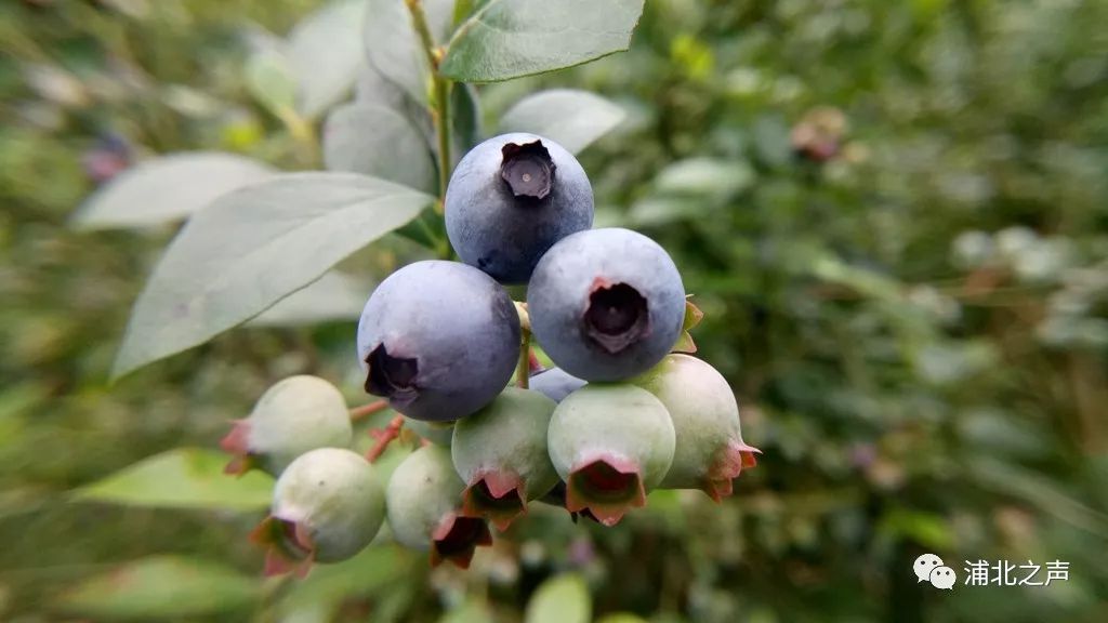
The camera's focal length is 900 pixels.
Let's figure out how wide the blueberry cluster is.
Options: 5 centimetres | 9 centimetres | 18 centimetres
5 centimetres
